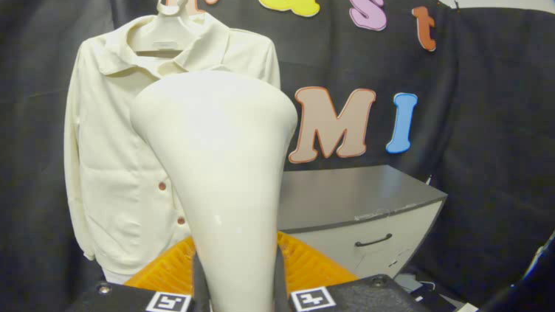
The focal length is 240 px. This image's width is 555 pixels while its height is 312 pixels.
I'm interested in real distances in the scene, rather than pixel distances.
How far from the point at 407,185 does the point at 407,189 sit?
35 mm

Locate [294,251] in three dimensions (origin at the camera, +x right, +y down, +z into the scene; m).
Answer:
(0.010, 0.057, 0.117)

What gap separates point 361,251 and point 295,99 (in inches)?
23.02

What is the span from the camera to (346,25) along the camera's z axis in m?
0.78

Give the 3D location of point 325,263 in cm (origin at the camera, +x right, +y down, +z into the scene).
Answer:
(2.5, 5.9, 10.3)

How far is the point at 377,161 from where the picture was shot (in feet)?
3.37

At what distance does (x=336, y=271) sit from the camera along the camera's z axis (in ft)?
0.32

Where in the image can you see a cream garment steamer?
(221, 179)

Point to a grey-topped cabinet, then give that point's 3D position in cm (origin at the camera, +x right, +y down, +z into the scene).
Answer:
(354, 198), at (19.7, 12.7, 58.7)

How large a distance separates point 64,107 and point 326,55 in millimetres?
873

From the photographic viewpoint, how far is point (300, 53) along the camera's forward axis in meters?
0.77

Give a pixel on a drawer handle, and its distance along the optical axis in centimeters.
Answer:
[373,240], 54.3 centimeters

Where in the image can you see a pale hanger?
[168, 26]

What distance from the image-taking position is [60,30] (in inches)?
14.55

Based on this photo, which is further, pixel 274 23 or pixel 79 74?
pixel 274 23

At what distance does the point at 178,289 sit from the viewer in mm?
78

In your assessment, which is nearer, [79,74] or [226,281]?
[226,281]

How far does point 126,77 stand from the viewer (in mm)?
347

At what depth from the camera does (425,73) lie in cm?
94.6

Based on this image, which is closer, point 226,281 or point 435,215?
point 226,281

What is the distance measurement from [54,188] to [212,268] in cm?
64.4

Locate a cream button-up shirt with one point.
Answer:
(114, 150)
